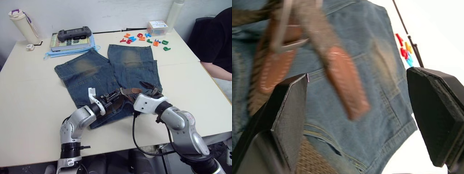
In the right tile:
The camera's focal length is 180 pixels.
Depth comparison of the spot at <327, 109> and the buckle at <290, 45>: the farther is the spot at <327, 109>.
Measured in 3D, the distance from the spot at <385, 98> to the buckle at <290, 45> is 25.9 cm.
Along the camera's viewing axis, the spot at <385, 98> is 33.4 cm out.
Between the spot at <446, 7> and the spot at <284, 94>, the nearer to the camera turns out to be the spot at <284, 94>.
